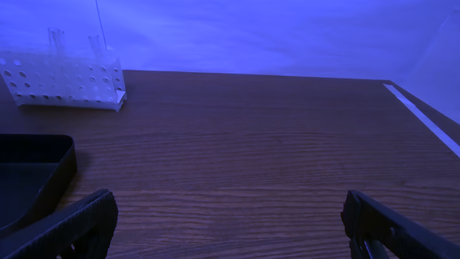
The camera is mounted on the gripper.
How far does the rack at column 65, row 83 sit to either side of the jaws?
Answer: left: 11.9 inches
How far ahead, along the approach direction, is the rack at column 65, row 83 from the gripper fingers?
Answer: approximately 11.5 inches
